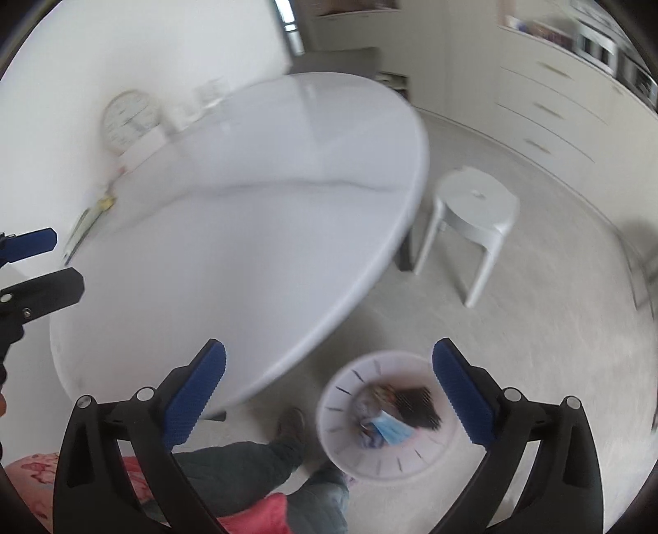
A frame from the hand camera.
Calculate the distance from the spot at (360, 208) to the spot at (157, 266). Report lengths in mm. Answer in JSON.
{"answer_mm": 324}
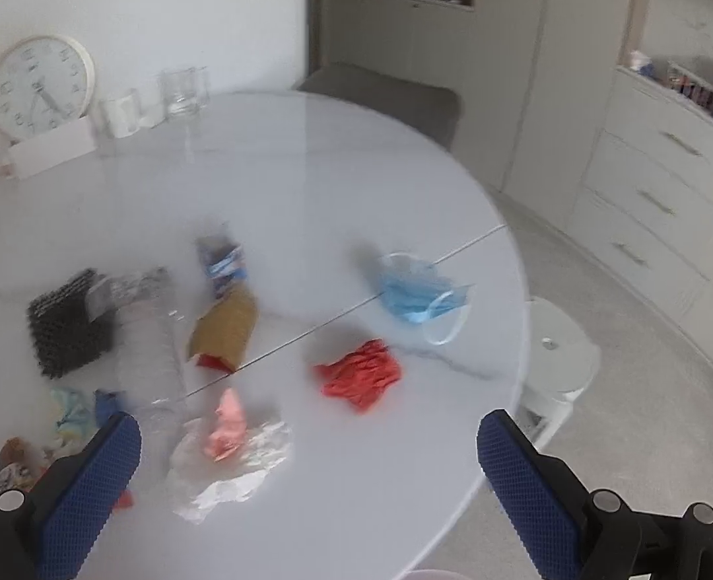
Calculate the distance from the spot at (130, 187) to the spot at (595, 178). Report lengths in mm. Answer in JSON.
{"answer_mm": 1841}
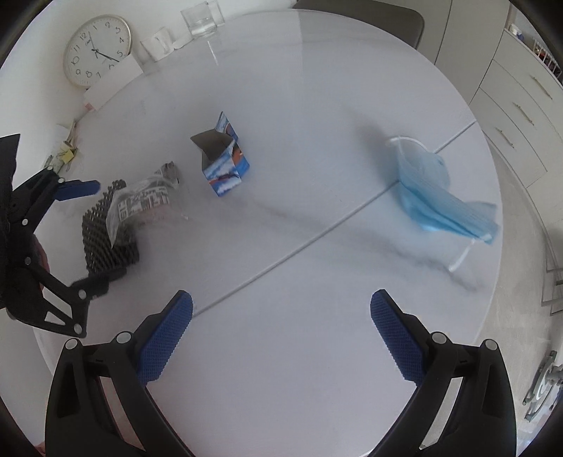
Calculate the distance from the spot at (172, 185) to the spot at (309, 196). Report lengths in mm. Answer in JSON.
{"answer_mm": 159}
